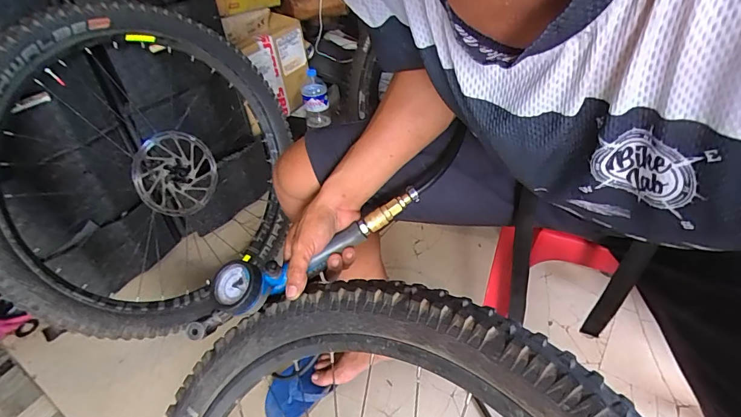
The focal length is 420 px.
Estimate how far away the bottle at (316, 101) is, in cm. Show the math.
Endpoints: (311, 67), (319, 128)
True span ~ 20.7 cm
Apparent span = sqrt((319 - 311)**2 + (128 - 67)**2) = 62 px
Depth = focal length * true span / apparent span = 420 * 20.7 / 62 = 140.2 cm
